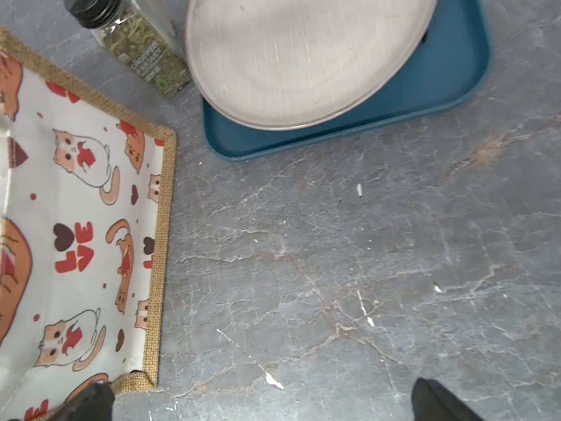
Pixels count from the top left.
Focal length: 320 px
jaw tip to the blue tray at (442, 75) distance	9 inches.
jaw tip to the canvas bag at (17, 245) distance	6 inches.
